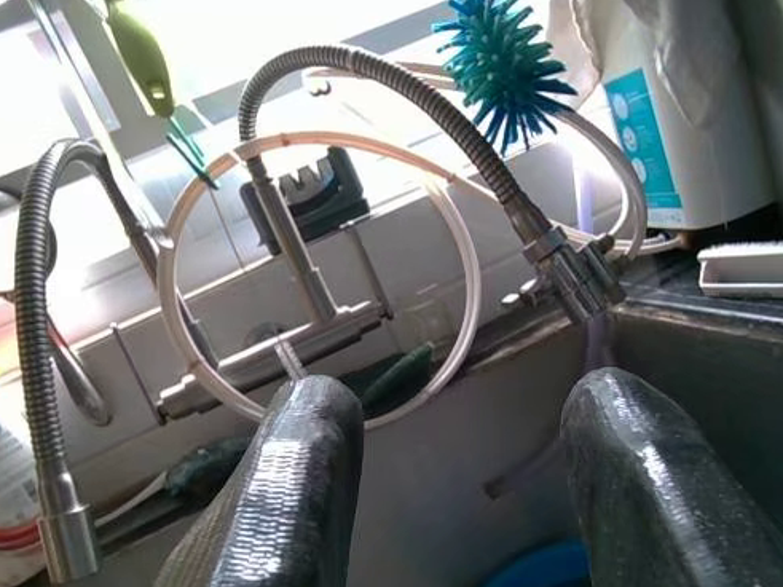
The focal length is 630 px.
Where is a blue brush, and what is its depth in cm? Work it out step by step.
Location: (503, 70)
Edges: (456, 85), (536, 43)
Span in the image = √((536 − 456)² + (85 − 43)²) = 90 px
Real span ≈ 4.8 cm
Distance = focal length × real span ÷ span in the image = 630 × 4.8 ÷ 90 = 33.6 cm
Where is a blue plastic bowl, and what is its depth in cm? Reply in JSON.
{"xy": [557, 565], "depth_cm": 51.2}
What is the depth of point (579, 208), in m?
0.513
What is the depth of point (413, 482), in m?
0.499
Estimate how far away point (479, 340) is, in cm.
51.2
